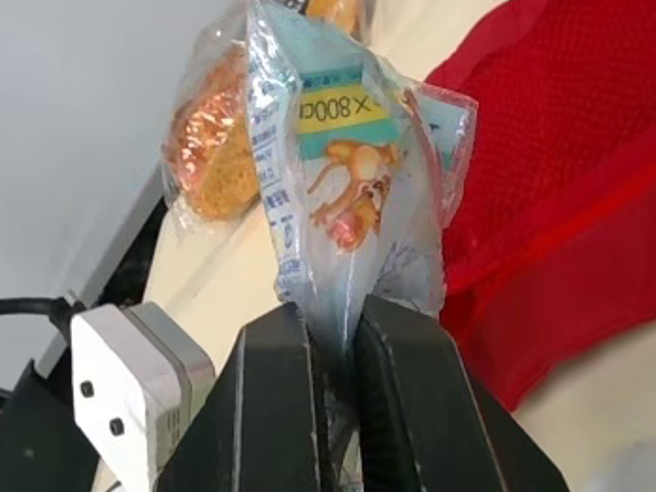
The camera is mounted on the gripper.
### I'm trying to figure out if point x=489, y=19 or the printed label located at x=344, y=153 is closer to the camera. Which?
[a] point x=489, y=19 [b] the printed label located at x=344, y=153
[b] the printed label located at x=344, y=153

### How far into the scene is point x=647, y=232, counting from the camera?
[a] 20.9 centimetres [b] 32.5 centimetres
[a] 20.9 centimetres

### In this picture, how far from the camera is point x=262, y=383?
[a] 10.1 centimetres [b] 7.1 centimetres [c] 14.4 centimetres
[b] 7.1 centimetres

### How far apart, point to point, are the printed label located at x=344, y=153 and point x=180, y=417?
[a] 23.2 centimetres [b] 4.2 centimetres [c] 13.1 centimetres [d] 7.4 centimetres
[c] 13.1 centimetres

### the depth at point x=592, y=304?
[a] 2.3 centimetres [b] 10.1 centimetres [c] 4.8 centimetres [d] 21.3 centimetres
[d] 21.3 centimetres

